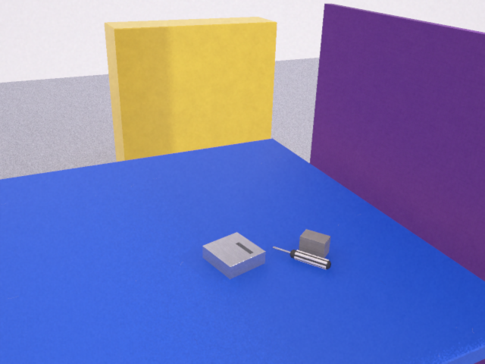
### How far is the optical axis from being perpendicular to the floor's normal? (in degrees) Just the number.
26

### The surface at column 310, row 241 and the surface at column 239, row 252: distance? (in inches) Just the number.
5.2

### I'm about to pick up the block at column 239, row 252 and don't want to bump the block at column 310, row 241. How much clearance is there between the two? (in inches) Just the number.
2.9

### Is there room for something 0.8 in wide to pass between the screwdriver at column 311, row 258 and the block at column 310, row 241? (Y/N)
N

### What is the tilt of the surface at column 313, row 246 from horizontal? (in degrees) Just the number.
90

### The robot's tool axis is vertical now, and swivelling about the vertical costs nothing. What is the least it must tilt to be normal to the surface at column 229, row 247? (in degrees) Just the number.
0

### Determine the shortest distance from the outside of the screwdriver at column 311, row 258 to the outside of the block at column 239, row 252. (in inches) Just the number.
1.4

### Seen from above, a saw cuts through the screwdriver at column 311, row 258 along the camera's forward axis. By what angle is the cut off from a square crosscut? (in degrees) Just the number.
29

